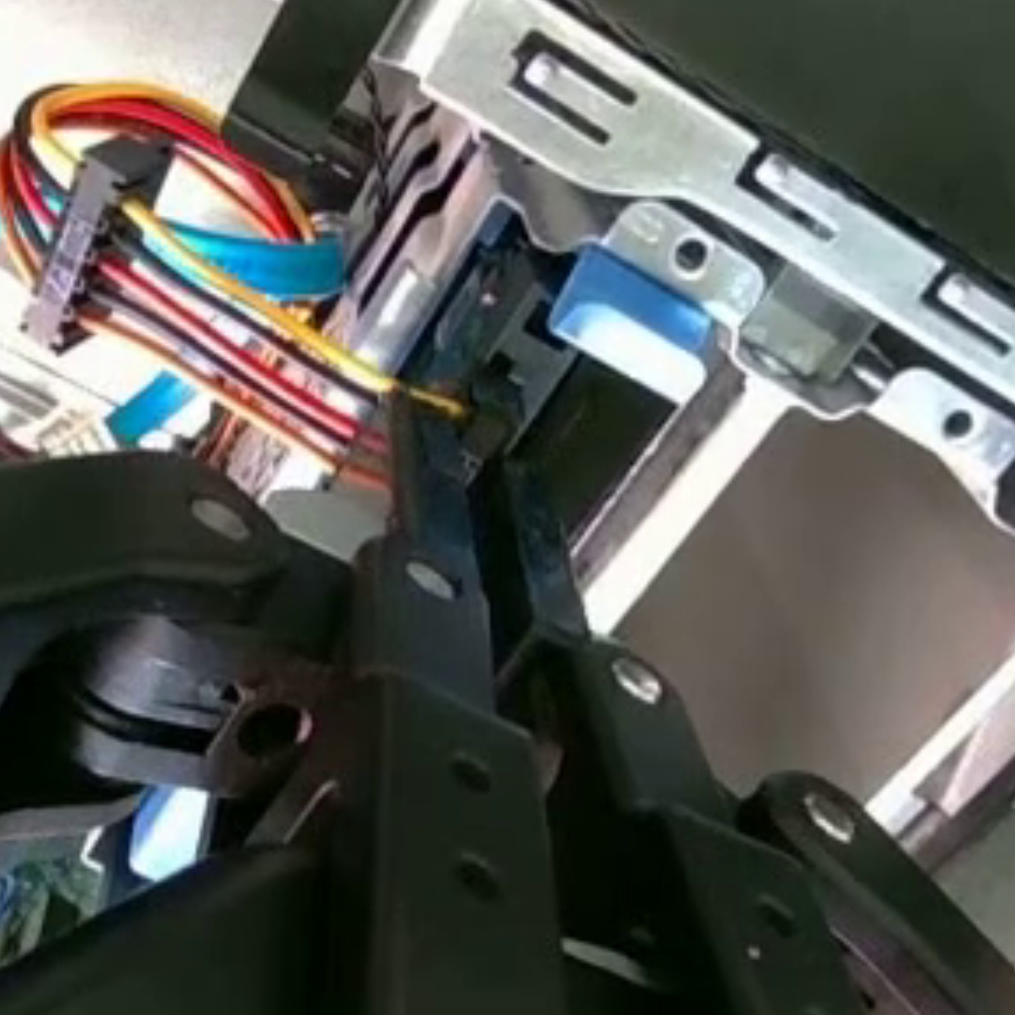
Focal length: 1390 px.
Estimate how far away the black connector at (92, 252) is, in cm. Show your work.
Real span: about 2.5 cm
Edges: (59, 348), (134, 137)
Span in pixels = sqrt((134 - 59)^2 + (348 - 137)^2) = 224 px
Distance = focal length * real span / span in pixels = 1390 * 2.5 / 224 = 15.5 cm
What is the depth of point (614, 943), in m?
0.099
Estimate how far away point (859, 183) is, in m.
0.125
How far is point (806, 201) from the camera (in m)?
0.129
